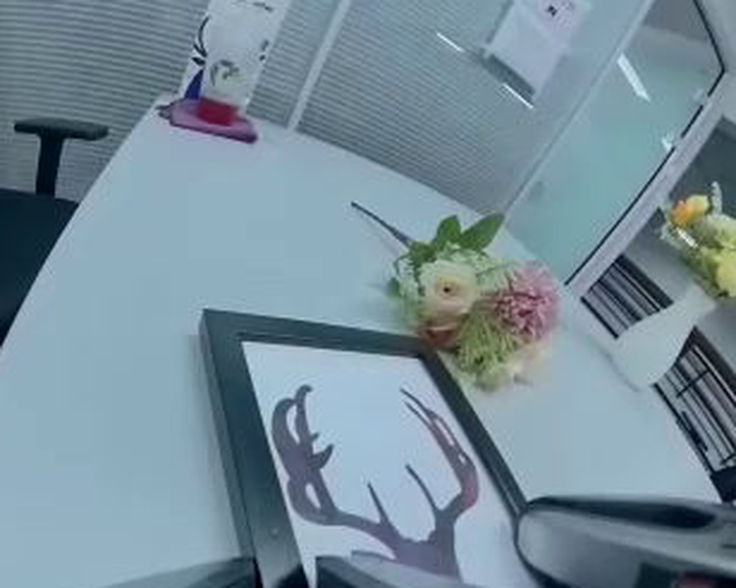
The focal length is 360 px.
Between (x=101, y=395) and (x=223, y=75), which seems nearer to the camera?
(x=101, y=395)

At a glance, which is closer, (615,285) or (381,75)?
(381,75)

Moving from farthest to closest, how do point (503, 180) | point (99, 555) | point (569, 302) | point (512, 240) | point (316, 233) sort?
point (503, 180), point (512, 240), point (569, 302), point (316, 233), point (99, 555)

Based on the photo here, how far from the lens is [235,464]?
106mm

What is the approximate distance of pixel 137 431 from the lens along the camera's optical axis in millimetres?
111

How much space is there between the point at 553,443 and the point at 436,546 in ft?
0.635

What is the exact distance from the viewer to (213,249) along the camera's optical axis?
9.51 inches

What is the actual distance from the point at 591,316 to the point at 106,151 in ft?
4.840

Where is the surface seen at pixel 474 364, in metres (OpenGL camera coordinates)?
(0.080, -0.050, -0.267)

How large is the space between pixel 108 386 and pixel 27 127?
2.942 ft

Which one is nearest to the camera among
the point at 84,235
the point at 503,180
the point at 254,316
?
the point at 254,316

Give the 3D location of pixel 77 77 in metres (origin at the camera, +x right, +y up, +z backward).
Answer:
(-0.823, 0.725, -0.840)

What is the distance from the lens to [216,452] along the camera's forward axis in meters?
0.122

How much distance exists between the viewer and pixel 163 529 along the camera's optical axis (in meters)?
0.088

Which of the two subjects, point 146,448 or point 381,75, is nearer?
point 146,448

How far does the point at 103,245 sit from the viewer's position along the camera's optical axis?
188mm

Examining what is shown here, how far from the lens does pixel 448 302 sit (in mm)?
256

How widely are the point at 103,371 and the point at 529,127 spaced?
5.873 ft

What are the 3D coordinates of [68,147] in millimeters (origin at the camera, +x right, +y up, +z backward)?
(-935, 545, -927)

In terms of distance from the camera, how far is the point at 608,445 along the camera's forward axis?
1.108 ft

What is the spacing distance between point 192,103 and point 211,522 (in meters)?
0.640

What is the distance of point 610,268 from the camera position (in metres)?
2.313
